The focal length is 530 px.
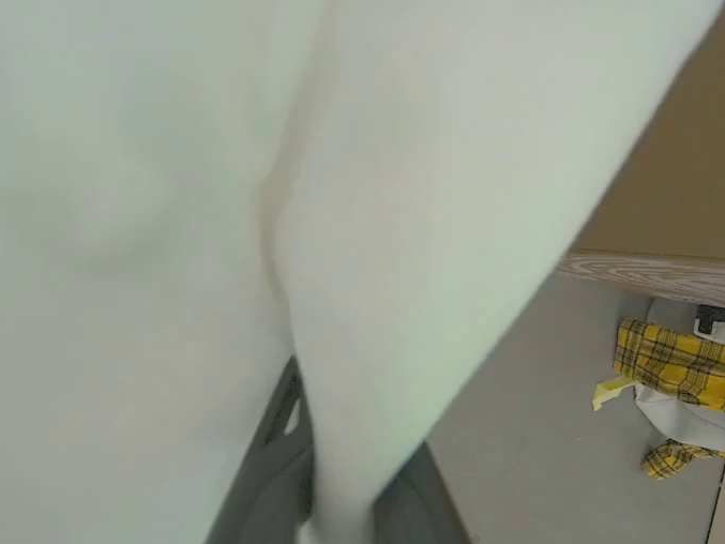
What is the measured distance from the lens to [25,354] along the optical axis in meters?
0.114

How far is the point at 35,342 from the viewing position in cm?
11.6

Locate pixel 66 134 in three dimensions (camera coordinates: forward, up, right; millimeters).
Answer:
(117, 31, -67)

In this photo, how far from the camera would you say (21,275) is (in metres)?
0.113

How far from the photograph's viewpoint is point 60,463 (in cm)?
12.2

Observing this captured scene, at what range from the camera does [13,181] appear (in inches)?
4.33

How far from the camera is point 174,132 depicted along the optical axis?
0.134m

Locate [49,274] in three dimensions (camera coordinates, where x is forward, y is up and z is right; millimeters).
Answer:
(117, -1, -72)

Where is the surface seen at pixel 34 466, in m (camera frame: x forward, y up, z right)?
(0.118, -0.046, -0.077)

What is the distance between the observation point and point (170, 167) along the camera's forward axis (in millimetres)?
135

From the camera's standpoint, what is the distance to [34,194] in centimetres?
11.3

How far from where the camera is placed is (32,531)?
118mm
